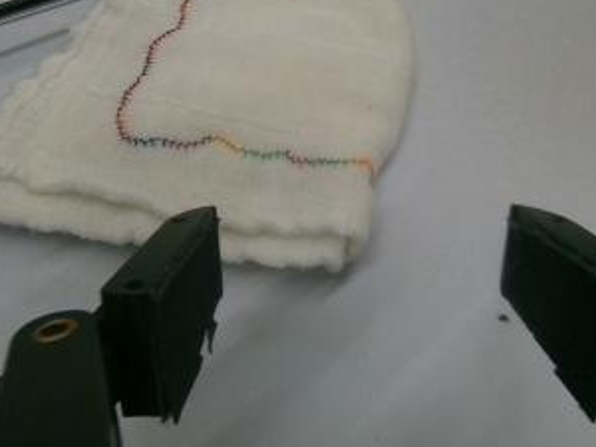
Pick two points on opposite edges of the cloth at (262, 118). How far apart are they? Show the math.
Physical size ≈ 13.8 cm
Edge pixels: (22, 81), (397, 140)
Size in pixels = √((397 − 22)² + (140 − 81)²) = 380 px
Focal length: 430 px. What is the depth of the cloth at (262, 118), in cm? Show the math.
Distance = focal length × physical size ÷ size in pixels = 430 × 13.8 ÷ 380 = 15.6 cm
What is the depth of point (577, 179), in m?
0.172
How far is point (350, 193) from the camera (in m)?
0.139
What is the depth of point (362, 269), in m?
0.141
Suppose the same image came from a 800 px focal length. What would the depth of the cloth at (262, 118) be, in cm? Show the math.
Distance = focal length × physical size ÷ size in pixels = 800 × 13.8 ÷ 380 = 29.1 cm
